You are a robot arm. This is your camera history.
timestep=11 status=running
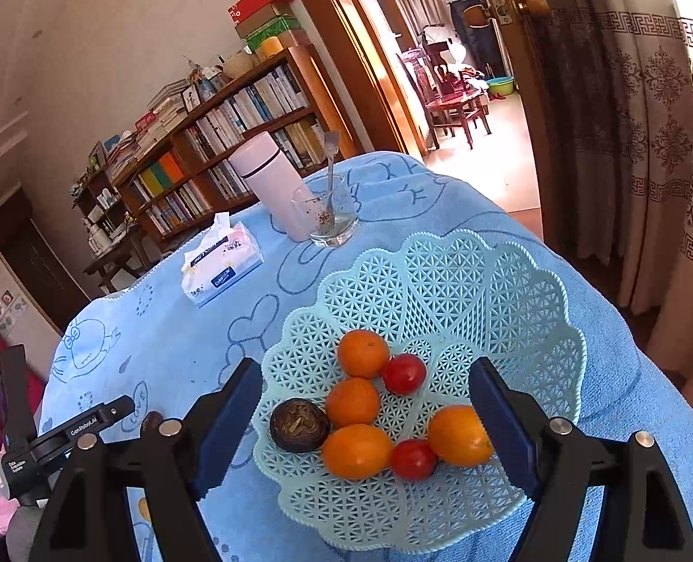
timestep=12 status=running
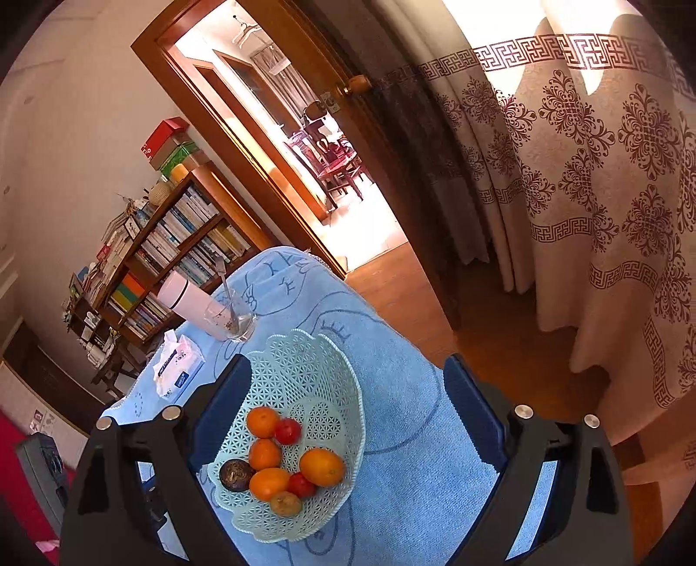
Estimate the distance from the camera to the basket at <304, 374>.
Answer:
28.3 centimetres
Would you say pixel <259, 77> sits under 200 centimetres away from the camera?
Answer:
no
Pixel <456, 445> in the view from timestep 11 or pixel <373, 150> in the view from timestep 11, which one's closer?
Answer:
pixel <456, 445> in the view from timestep 11
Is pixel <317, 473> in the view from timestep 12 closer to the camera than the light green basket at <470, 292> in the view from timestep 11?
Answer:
yes
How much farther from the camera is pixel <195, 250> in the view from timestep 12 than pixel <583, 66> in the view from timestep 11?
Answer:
81.3 centimetres
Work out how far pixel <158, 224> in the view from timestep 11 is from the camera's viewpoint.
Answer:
198.4 centimetres
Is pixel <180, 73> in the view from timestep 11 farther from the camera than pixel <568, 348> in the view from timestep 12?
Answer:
yes
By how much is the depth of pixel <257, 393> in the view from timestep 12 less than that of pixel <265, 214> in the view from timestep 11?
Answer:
25.8 centimetres
